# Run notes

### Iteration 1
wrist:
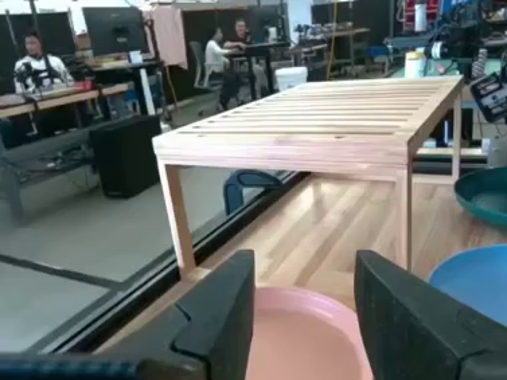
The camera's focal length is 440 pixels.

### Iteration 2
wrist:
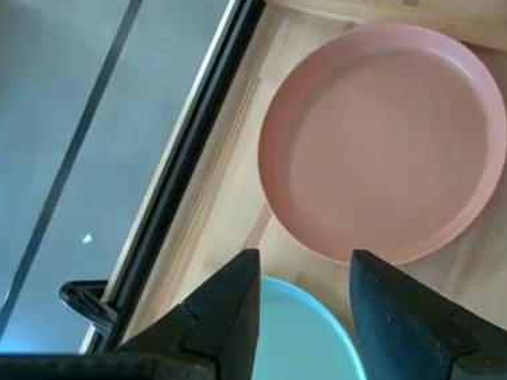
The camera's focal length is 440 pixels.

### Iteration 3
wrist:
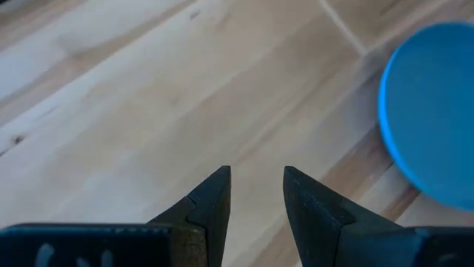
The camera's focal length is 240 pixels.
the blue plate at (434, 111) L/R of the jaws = right
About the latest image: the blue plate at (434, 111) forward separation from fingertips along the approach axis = 16.7 centimetres
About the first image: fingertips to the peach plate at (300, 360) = 27.7 centimetres
